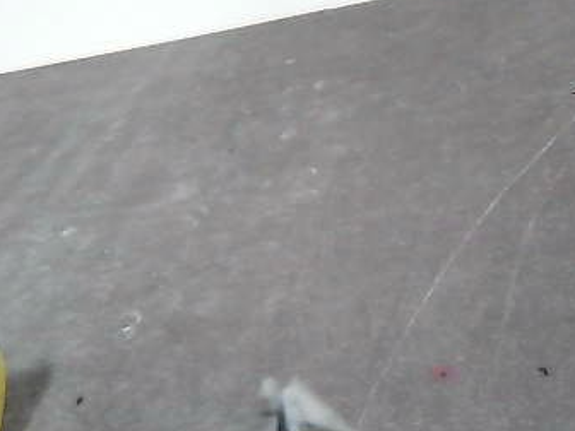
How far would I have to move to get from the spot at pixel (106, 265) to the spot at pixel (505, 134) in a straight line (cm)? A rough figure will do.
approx. 24 centimetres

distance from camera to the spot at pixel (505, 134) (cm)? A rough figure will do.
approx. 46 centimetres

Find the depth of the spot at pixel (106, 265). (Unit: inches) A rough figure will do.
approx. 17 inches

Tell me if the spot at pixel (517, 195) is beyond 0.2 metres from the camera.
yes

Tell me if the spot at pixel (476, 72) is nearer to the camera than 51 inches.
yes

